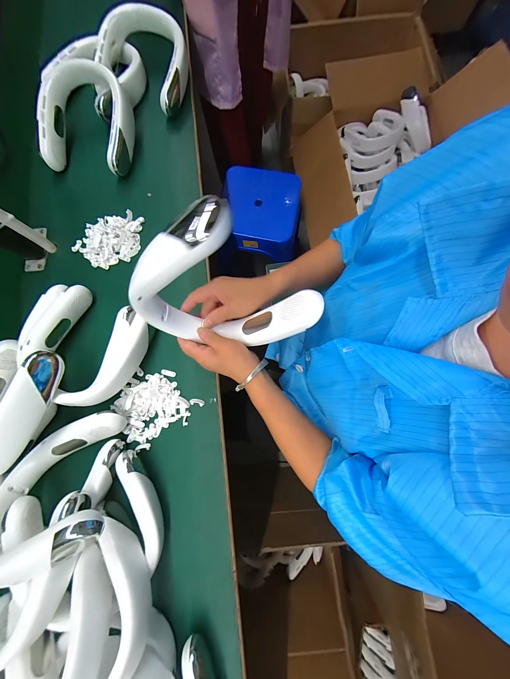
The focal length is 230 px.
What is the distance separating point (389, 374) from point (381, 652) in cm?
112.6

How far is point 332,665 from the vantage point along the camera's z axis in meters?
0.64

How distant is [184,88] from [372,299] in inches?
25.61

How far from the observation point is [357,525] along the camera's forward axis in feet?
0.88

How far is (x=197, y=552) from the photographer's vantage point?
0.39m

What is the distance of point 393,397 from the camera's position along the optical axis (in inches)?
8.79

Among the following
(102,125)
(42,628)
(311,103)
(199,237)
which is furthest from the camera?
(311,103)

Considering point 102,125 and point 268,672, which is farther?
point 268,672

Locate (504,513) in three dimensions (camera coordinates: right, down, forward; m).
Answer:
(0.131, 0.091, 0.121)

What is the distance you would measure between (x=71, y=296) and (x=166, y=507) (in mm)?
416

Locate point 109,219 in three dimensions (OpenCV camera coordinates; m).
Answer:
(-0.317, -0.261, 0.503)

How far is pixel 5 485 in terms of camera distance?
36.3 centimetres

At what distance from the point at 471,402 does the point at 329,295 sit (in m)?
0.21

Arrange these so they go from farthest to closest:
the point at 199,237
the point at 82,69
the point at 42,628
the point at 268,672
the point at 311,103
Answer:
the point at 311,103
the point at 268,672
the point at 82,69
the point at 42,628
the point at 199,237

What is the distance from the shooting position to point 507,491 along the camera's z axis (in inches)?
4.93

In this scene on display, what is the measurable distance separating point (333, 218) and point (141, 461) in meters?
1.17

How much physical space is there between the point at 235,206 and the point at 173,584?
1125 millimetres

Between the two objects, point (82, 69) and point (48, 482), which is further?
point (82, 69)

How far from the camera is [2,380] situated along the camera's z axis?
16.66 inches

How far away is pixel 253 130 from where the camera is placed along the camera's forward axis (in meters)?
1.11

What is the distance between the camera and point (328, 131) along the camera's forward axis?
990 millimetres

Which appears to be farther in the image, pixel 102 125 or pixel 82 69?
pixel 102 125

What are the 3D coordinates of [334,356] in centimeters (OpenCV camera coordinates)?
(10.2, 2.1, 29.5)
